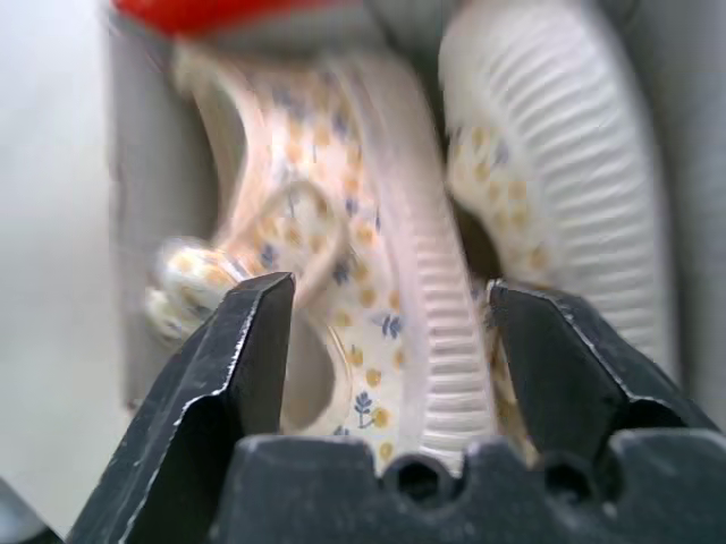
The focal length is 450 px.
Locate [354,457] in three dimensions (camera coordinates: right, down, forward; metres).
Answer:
(0.000, 0.023, 0.055)

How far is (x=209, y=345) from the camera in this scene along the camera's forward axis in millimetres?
66

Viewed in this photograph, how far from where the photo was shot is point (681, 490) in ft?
0.164

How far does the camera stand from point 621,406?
6.1 centimetres

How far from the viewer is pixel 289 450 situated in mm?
54

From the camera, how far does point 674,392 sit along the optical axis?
0.061 meters

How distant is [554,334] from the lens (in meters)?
0.075

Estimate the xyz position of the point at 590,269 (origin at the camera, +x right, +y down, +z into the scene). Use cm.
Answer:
(5.2, 0.0, 10.0)

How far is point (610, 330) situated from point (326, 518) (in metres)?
0.051

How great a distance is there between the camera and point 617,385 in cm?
6.1

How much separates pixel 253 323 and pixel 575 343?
5.0 centimetres

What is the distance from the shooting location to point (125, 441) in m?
0.057

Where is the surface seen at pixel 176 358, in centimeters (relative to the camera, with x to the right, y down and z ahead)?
(-2.6, 1.3, 6.5)

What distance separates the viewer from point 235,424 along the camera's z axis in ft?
0.203
